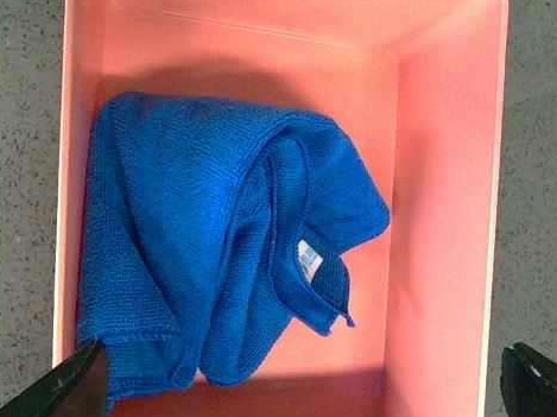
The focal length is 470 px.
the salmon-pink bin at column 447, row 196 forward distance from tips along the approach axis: 20 cm
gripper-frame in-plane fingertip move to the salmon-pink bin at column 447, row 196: Right by 11 cm, then down by 5 cm
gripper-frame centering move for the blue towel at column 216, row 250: Left by 3 cm, then down by 6 cm
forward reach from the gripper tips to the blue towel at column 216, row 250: 15 cm
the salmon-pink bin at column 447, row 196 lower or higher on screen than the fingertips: Higher
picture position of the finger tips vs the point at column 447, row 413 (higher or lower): Higher
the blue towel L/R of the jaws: Left
